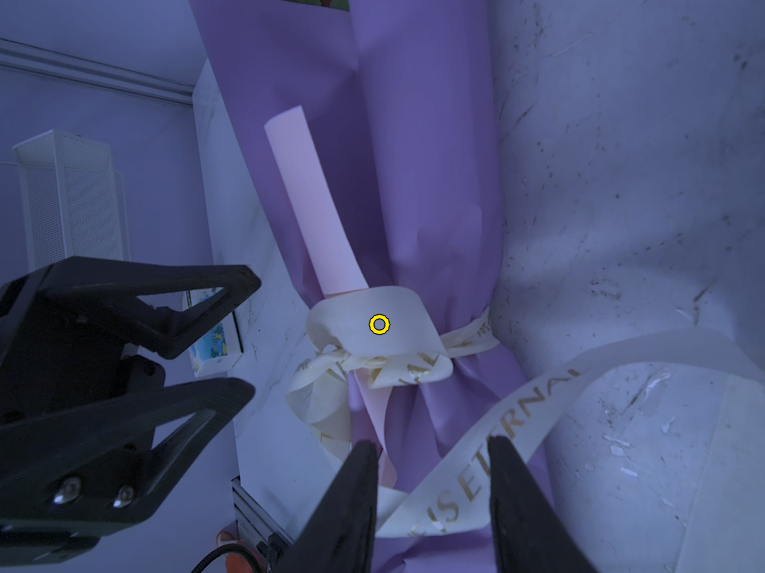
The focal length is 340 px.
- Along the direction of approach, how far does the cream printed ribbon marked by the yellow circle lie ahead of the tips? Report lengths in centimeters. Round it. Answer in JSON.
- {"value_cm": 5}
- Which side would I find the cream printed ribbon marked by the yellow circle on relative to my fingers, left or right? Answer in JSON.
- {"value": "left"}
